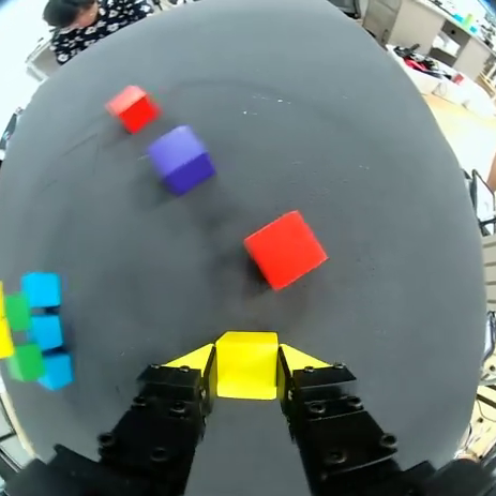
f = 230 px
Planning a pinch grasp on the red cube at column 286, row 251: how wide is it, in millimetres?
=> 31 millimetres
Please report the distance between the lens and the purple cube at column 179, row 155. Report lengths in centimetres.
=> 11.9 centimetres
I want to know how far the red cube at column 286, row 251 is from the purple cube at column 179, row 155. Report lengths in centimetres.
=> 8.3 centimetres
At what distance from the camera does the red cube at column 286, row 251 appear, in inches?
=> 4.2 inches
